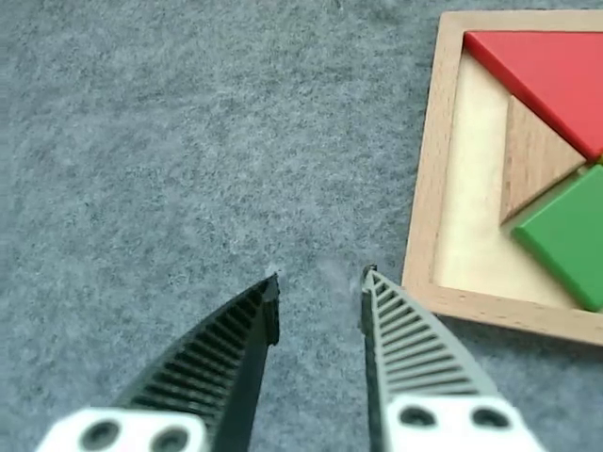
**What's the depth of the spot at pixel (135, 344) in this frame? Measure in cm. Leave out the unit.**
18.0

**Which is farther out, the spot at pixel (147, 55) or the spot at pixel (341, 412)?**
spot at pixel (147, 55)

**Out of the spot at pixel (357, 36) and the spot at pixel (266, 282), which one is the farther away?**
spot at pixel (357, 36)

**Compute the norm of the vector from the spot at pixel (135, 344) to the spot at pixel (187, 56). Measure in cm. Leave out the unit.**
13.9

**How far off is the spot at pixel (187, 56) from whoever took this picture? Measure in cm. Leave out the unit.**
21.4

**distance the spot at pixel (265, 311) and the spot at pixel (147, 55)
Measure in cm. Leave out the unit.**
16.7

